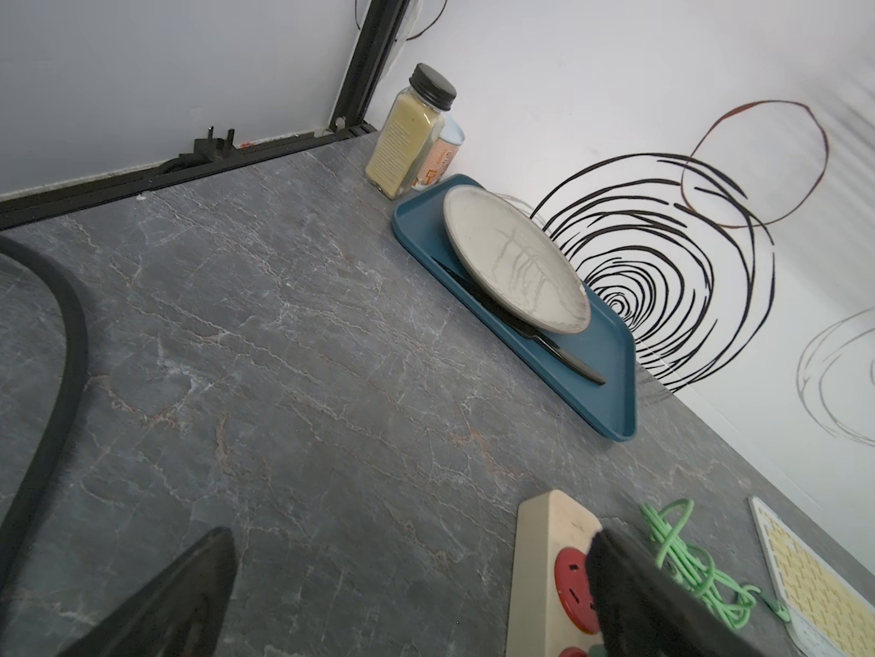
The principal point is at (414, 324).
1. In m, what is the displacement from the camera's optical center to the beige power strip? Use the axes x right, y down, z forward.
(0.083, 0.104, 0.213)
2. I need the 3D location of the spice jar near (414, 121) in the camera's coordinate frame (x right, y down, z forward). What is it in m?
(0.001, -0.177, 0.329)
